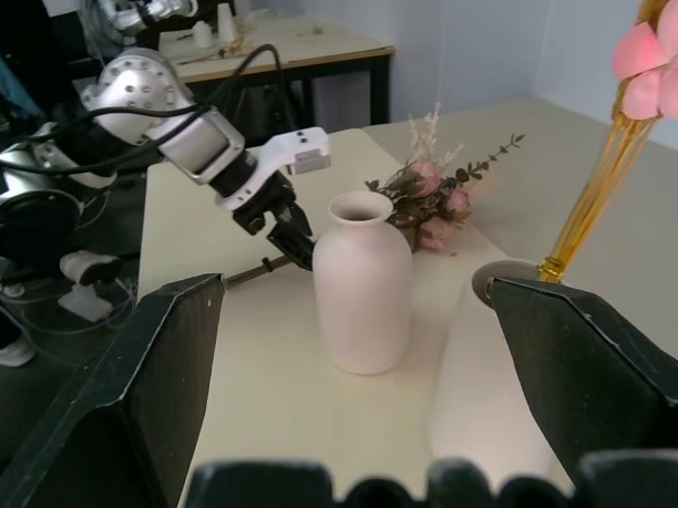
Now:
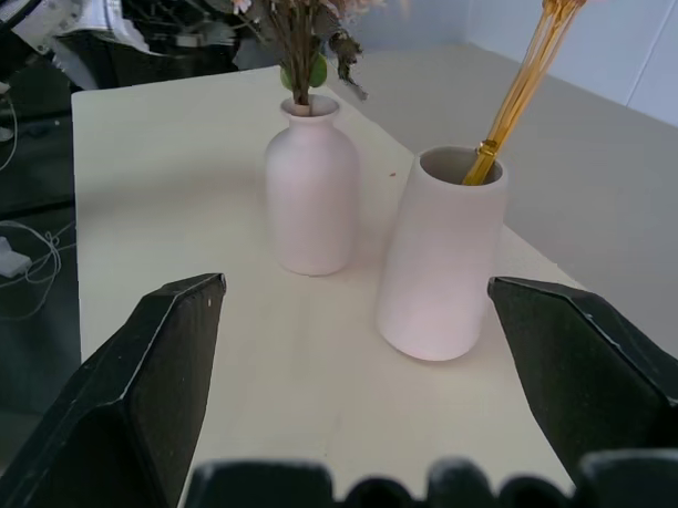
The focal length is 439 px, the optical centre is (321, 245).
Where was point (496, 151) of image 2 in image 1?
[562, 271]
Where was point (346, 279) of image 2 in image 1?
[400, 376]
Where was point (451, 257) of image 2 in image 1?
[510, 390]
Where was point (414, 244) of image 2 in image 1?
[468, 370]
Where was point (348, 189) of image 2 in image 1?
[401, 288]
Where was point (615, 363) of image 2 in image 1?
on the gripper
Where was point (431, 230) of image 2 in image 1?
[486, 360]
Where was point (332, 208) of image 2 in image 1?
[384, 308]
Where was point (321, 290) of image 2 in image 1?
[374, 388]
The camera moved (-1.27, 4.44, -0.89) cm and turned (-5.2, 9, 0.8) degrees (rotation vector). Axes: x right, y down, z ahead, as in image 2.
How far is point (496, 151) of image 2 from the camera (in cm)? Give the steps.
Match in image 1: (562, 271)
Lens distortion: small
Corrected for the turn = (562, 271) rotated by (5.2, -9, -0.8) degrees = (479, 228)
Disparity in y = 228 - 151 = 77 px
Pixels from centre = 228 - 245 = -17 px
Depth = (focal length * move down - pixels from centre * move ahead) / disparity = (439 * 4.44 - (-17) * (-0.89)) / 77 = (1949.16 - 15.13) / 77 = 1934.03 / 77 = 25.1 cm
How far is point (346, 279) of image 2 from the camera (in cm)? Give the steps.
Match in image 1: (400, 376)
Lens distortion: small
Corrected for the turn = (400, 376) rotated by (5.2, -9, -0.8) degrees = (331, 331)
Disparity in y = 331 - 279 = 52 px
Pixels from centre = 331 - 245 = 86 px
Depth = (focal length * move down - pixels from centre * move ahead) / disparity = (439 * 4.44 - 86 * (-0.89)) / 52 = (1949.16 - (-76.54)) / 52 = 2025.7 / 52 = 39.0 cm
